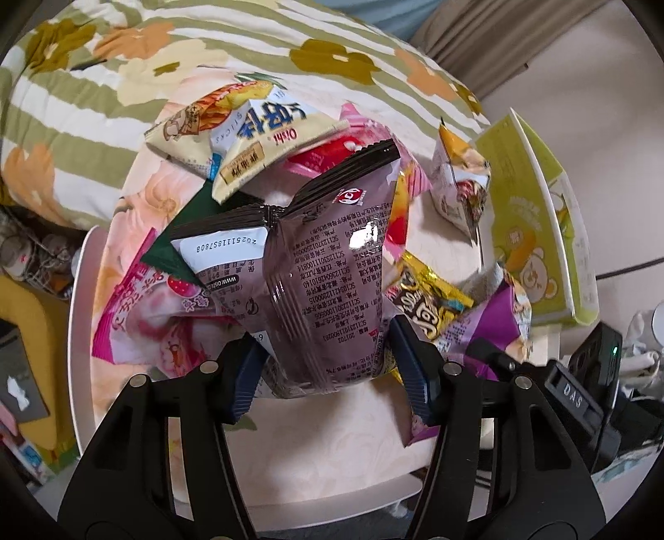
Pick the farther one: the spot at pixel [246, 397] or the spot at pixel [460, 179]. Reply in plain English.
The spot at pixel [460, 179].
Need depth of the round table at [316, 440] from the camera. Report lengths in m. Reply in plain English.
Depth: 0.159 metres.
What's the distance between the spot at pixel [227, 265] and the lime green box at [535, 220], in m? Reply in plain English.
My estimate is 0.307 metres.
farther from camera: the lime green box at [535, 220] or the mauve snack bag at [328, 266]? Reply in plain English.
That would be the lime green box.
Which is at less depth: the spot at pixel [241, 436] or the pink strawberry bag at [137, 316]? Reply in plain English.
That would be the pink strawberry bag at [137, 316].
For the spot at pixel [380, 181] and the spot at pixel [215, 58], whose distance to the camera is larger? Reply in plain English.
The farther one is the spot at pixel [215, 58].
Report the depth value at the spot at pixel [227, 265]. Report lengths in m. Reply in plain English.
The spot at pixel [227, 265] sits about 0.091 metres away.
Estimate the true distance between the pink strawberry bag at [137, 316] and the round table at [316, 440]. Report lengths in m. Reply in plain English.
My estimate is 0.154 metres.
